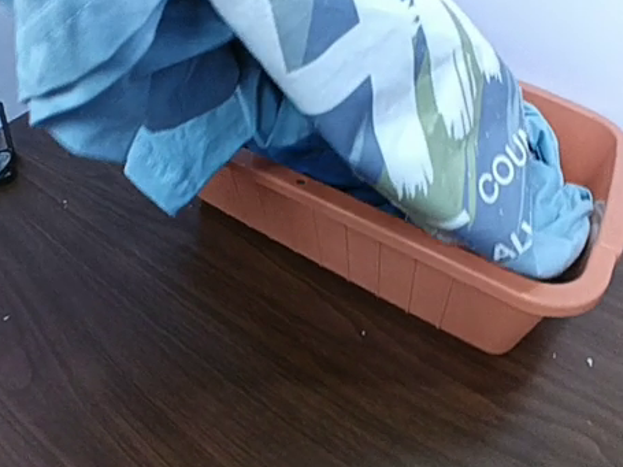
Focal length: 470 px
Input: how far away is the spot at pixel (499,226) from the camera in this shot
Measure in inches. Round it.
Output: 9 inches or so.
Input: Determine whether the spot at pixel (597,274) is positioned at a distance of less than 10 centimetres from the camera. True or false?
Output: false
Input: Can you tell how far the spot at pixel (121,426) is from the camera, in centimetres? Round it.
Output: Maybe 27 centimetres.
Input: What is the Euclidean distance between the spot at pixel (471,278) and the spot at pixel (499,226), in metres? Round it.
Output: They're about 0.03 metres apart.
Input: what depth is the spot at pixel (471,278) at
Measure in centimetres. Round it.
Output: I'd estimate 23 centimetres.
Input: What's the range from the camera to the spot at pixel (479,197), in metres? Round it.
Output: The depth is 0.22 metres.
